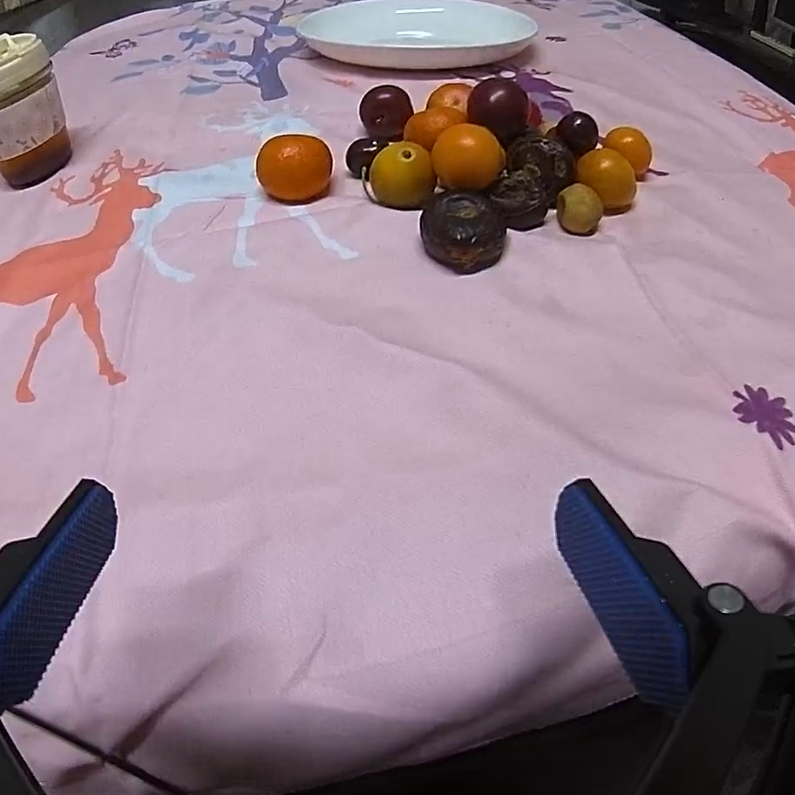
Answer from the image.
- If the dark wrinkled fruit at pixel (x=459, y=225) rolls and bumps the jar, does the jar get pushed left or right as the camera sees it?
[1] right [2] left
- [2]
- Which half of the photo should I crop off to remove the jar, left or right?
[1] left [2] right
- [1]
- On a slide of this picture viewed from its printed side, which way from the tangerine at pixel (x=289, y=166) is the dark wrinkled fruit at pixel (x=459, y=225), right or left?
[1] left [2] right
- [2]
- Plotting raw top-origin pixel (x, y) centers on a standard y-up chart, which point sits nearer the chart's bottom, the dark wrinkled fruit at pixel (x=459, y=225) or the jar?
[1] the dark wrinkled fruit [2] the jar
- [2]
